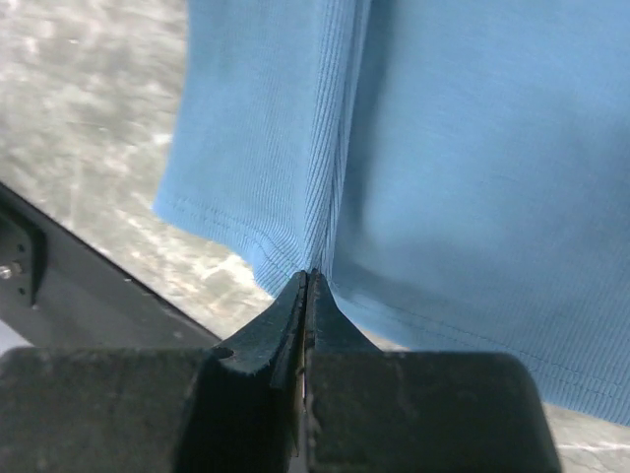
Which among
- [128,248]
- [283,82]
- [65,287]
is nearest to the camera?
[283,82]

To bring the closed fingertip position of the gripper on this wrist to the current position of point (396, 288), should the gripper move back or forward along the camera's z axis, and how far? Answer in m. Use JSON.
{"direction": "forward", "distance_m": 0.020}

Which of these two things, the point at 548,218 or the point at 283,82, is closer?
the point at 548,218

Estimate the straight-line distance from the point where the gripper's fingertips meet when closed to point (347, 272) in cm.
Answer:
3.0

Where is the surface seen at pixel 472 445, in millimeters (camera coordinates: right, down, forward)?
(11, 16, 29)

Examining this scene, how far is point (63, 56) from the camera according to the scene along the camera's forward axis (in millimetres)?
204

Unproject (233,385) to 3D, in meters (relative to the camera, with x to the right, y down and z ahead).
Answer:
(-0.010, 0.017, 0.044)

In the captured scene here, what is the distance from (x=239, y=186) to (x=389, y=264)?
0.079 meters

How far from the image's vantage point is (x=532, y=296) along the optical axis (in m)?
0.148

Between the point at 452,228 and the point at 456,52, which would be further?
the point at 452,228

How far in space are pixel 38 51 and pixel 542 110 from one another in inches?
9.87

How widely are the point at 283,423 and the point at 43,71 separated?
244mm

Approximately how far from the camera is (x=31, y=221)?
0.870 feet

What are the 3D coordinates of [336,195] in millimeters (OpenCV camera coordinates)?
(5, -16, 160)

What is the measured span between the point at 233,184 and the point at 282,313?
0.328 ft

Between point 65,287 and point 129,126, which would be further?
point 65,287

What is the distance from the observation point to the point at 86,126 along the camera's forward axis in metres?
0.214

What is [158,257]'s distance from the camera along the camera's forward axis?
0.224 metres

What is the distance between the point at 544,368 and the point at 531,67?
0.113 meters

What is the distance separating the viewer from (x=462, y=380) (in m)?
0.032

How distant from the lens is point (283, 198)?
17.6cm

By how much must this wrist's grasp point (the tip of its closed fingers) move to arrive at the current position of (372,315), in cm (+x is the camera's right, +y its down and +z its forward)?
(2.8, 1.9, 2.8)

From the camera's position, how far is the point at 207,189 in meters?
0.192

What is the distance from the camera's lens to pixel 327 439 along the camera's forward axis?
0.029m

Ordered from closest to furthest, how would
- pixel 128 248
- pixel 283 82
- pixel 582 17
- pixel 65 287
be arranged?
1. pixel 582 17
2. pixel 283 82
3. pixel 128 248
4. pixel 65 287

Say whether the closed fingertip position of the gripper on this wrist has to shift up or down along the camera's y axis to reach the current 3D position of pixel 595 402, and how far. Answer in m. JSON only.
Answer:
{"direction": "down", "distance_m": 0.046}

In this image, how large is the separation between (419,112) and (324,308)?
0.083 m
